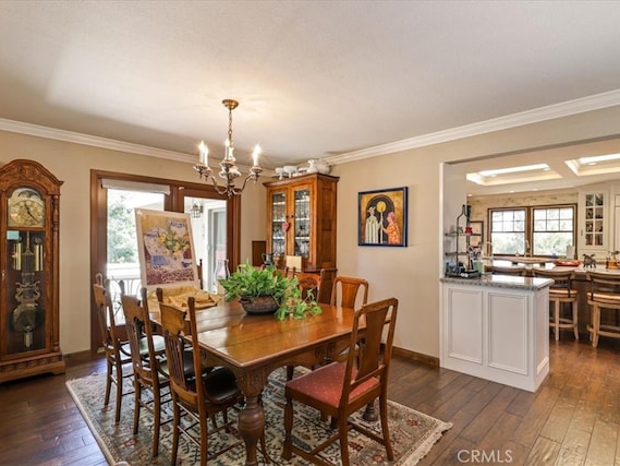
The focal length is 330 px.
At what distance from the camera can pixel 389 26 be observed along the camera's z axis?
70.2 inches

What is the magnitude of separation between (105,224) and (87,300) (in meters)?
0.89

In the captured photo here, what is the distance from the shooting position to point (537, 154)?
4.44 metres

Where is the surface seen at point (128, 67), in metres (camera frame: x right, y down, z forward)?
(-1.21, -1.11, 2.28)

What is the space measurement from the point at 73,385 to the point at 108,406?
671 millimetres

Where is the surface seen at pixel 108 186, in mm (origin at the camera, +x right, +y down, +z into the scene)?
(-2353, -549, 4009)

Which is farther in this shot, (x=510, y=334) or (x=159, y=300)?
(x=510, y=334)

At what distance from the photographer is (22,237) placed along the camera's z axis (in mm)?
3371

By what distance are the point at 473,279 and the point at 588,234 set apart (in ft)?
16.8

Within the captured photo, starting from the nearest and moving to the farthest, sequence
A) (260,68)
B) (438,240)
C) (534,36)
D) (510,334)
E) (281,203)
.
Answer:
(534,36) < (260,68) < (510,334) < (438,240) < (281,203)

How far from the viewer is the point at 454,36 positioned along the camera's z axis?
6.07 ft

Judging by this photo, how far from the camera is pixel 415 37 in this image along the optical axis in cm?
187

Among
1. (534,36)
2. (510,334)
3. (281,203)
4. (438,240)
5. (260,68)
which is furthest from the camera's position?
(281,203)

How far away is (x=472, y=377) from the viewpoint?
328 cm

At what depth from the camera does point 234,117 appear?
3.19 metres

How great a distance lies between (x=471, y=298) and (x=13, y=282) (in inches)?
178

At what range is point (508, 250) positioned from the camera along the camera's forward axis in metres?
7.81

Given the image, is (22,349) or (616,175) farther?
(616,175)

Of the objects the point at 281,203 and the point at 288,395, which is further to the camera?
the point at 281,203

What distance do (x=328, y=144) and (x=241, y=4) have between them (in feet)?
8.16

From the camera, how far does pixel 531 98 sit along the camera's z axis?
8.70ft

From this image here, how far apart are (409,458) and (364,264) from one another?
2.50 metres

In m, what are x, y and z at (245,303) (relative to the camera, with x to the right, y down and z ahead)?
(-0.50, 0.55, 2.62)
